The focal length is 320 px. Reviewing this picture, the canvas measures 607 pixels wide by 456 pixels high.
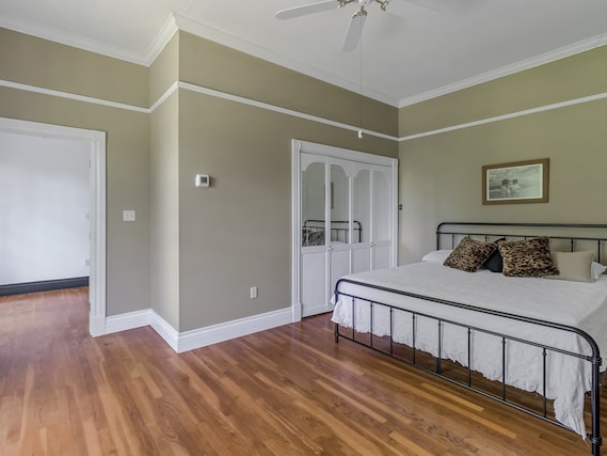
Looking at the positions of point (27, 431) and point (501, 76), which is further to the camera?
point (501, 76)

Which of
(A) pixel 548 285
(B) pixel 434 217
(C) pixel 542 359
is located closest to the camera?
(C) pixel 542 359

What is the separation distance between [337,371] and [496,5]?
3413 millimetres

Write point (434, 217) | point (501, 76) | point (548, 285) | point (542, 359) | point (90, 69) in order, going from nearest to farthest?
point (542, 359) < point (548, 285) < point (90, 69) < point (501, 76) < point (434, 217)

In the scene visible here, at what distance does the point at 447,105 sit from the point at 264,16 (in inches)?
113

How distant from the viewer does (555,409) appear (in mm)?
1810

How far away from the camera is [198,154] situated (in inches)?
124

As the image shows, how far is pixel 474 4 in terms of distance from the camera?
9.09 ft

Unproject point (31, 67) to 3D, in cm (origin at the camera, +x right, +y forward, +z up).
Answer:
(-256, 309, 151)

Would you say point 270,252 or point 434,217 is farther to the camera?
point 434,217

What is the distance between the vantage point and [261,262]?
361 cm

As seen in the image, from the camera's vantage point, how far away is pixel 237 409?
2165 millimetres

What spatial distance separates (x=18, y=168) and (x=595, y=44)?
25.9 feet

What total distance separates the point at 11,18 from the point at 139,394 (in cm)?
346

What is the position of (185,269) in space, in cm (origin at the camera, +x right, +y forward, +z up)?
(-113, 310, -40)

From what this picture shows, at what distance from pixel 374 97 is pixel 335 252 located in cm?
237

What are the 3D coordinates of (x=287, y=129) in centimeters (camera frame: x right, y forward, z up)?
(-19, 380, 115)

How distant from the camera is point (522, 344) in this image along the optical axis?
201 cm

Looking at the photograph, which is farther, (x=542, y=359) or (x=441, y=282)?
(x=441, y=282)

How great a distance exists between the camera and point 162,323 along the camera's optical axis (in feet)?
11.3

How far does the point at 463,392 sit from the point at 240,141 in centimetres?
298

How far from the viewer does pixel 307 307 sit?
4.06 meters

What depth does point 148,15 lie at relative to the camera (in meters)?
2.94
